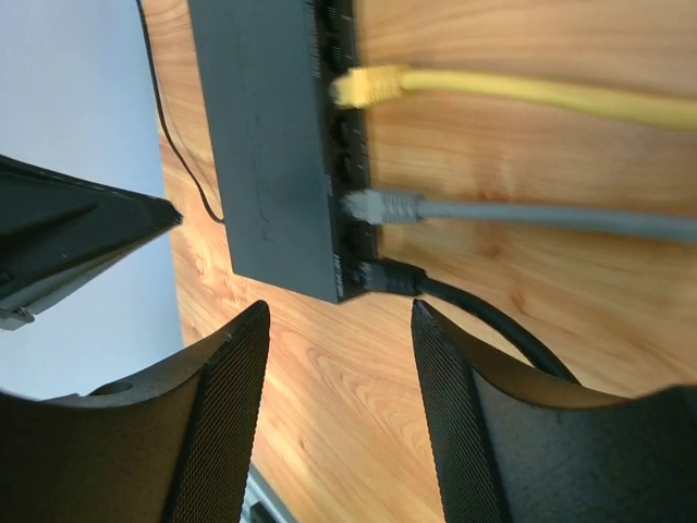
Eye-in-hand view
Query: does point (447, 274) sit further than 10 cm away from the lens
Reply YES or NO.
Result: YES
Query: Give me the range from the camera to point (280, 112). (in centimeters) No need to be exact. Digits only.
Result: 18
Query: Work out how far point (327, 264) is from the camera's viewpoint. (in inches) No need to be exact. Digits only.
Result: 7
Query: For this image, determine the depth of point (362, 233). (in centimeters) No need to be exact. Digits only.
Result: 18
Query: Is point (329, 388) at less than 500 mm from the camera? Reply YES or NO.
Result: YES
